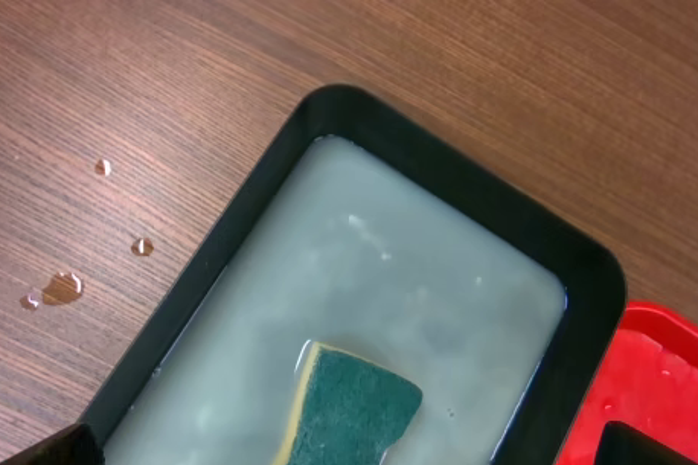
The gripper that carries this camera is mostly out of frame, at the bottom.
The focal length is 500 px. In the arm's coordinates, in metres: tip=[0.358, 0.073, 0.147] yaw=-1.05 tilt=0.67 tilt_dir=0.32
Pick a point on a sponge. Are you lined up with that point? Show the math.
Sponge: pixel (357, 403)
Going straight down, the gripper lands at: (303, 407)
Error right in the picture ~ 0.024 m
Error up in the picture ~ 0.002 m
Picture right, in the arm's axes = (cos(yaw), sin(yaw)) = (cos(-1.05), sin(-1.05)) = (0.498, -0.867)
Picture up, in the arm's axes = (-sin(yaw), cos(yaw)) = (0.867, 0.498)
Move = error right * picture right + error up * picture up = 0.024 * (0.498, -0.867) + 0.002 * (0.867, 0.498) = (0.014, -0.020) m
New position = tip + move = (0.358, 0.073) + (0.014, -0.020) = (0.372, 0.053) m
Length of the move = sqrt(0.014**2 + (-0.020)**2) = 0.024 m
Lined up (within 0.02 m)? 0.024 >= 0.02, so no
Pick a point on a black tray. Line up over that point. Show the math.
Black tray: pixel (340, 112)
Going straight down, the gripper lands at: (303, 407)
Error right in the picture ~ 0.016 m
Error up in the picture ~ 0.146 m
Picture right, in the arm's axes = (cos(yaw), sin(yaw)) = (cos(-1.05), sin(-1.05)) = (0.498, -0.867)
Picture up, in the arm's axes = (-sin(yaw), cos(yaw)) = (0.867, 0.498)
Move = error right * picture right + error up * picture up = 0.016 * (0.498, -0.867) + 0.146 * (0.867, 0.498) = (0.135, 0.059) m
New position = tip + move = (0.358, 0.073) + (0.135, 0.059) = (0.493, 0.132) m
Length of the move = sqrt(0.135**2 + 0.059**2) = 0.147 m
Already lined up (within 0.02 m)? 0.147 >= 0.02, so no
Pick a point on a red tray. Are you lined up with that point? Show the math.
Red tray: pixel (678, 388)
Going straight down, the gripper lands at: (303, 407)
Error right in the picture ~ 0.216 m
Error up in the picture ~ 0.007 m
Picture right, in the arm's axes = (cos(yaw), sin(yaw)) = (cos(-1.05), sin(-1.05)) = (0.498, -0.867)
Picture up, in the arm's axes = (-sin(yaw), cos(yaw)) = (0.867, 0.498)
Move = error right * picture right + error up * picture up = 0.216 * (0.498, -0.867) + 0.007 * (0.867, 0.498) = (0.114, -0.184) m
New position = tip + move = (0.358, 0.073) + (0.114, -0.184) = (0.472, -0.111) m
Length of the move = sqrt(0.114**2 + (-0.184)**2) = 0.216 m
Lined up (within 0.02 m)? 0.216 >= 0.02, so no
